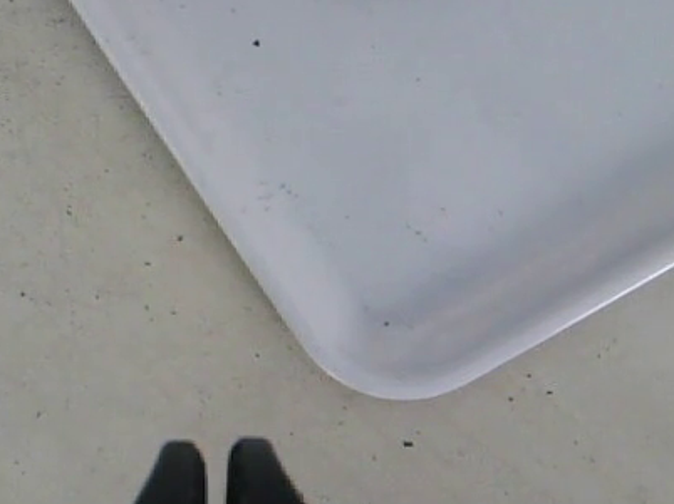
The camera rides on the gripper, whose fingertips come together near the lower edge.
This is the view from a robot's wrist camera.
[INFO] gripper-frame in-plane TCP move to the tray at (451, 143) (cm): right by 6.6, then up by 2.8
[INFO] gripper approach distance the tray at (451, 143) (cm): 12.5
